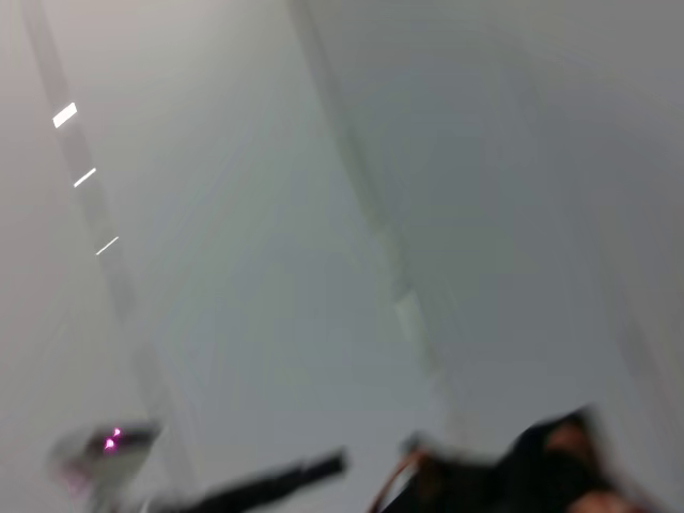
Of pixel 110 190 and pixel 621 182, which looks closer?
pixel 621 182

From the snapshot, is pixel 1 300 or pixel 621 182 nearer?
pixel 621 182

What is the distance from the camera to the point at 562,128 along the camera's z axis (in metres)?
0.547

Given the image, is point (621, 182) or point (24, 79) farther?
point (24, 79)

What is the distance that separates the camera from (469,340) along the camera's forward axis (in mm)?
563

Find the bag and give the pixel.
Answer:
(545, 466)

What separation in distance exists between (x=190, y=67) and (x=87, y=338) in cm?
29.1

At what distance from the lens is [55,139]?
0.676 metres

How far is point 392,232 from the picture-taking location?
584mm

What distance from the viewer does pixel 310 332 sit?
0.601 m

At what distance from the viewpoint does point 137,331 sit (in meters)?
0.647

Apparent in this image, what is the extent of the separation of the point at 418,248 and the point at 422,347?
0.290 feet

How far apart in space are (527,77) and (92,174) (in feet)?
1.422

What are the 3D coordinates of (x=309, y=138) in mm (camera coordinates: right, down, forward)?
(-37, -113, 609)

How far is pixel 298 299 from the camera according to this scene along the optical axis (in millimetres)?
605

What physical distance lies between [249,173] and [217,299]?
0.126m

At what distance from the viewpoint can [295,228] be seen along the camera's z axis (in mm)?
609

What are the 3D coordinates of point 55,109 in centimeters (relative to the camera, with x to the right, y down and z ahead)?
(-30.5, -15.4, 67.8)
